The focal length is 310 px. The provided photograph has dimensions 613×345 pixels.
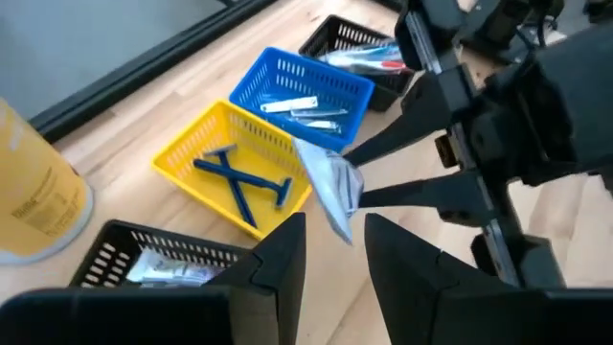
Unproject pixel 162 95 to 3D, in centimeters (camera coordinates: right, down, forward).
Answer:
(-20.2, -11.1, 42.5)

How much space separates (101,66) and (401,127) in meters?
1.904

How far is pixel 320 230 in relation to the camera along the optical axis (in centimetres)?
35.0

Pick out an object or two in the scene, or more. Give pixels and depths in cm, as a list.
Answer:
- black bin (144, 264): 28.0 cm
- yellow bin (230, 157): 38.2 cm
- blue bin (306, 91): 44.4 cm

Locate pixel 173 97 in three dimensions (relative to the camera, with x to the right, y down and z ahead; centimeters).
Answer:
(-18.6, -10.8, 42.6)

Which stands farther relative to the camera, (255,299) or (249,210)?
(249,210)

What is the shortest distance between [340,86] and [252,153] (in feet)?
0.494

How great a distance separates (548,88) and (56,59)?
2112 mm

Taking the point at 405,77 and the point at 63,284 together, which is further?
the point at 405,77

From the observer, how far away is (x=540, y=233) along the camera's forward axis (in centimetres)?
38.1

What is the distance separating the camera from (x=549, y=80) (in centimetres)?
11.2

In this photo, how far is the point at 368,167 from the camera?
1.319ft

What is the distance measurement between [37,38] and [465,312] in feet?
7.585

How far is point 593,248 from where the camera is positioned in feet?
1.240

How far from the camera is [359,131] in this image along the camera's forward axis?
43.2 centimetres

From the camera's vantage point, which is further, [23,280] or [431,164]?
[431,164]

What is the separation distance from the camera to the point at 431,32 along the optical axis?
168mm

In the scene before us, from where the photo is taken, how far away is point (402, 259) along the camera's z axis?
0.237ft
